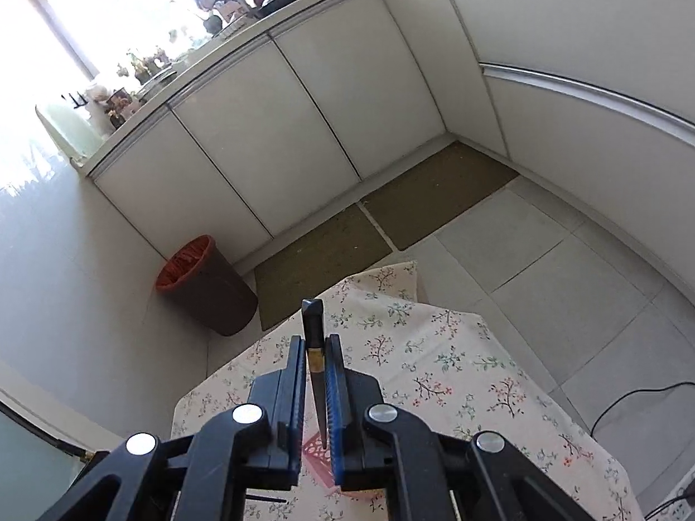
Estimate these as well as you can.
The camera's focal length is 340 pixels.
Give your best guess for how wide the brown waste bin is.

22 cm.

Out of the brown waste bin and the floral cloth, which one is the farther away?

The brown waste bin.

